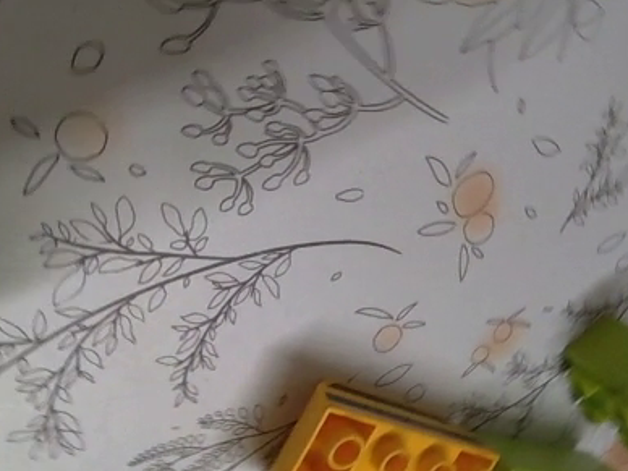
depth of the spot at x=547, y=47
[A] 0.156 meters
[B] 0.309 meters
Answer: A
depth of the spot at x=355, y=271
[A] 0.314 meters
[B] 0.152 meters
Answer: B
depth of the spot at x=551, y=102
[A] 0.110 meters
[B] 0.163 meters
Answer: B
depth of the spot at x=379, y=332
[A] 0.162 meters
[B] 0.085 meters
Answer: A
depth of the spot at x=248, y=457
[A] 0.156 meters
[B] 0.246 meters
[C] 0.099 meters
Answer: A
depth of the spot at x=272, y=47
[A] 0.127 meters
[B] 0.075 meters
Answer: A
